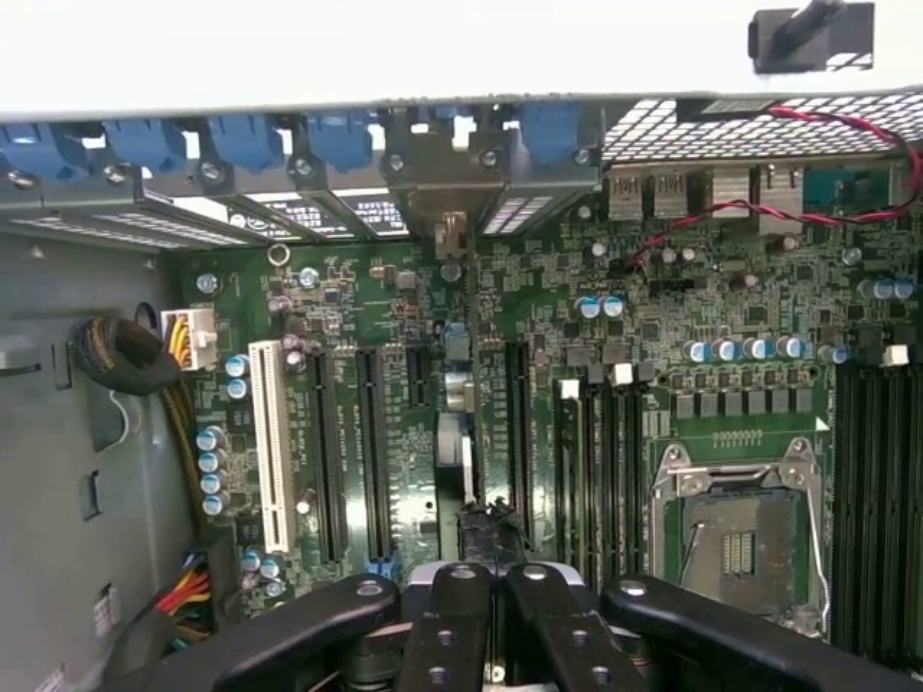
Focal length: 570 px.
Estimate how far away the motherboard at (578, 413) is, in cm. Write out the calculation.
Actual span ≈ 28.7 cm
Opposite edges: (197, 399), (870, 424)
Apparent span = √((870 - 197)² + (424 - 399)²) = 673 px
Depth = focal length · actual span / apparent span = 570 · 28.7 / 673 = 24.3 cm
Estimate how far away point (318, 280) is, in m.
0.233
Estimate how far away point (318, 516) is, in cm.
24.1
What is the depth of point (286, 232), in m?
0.206
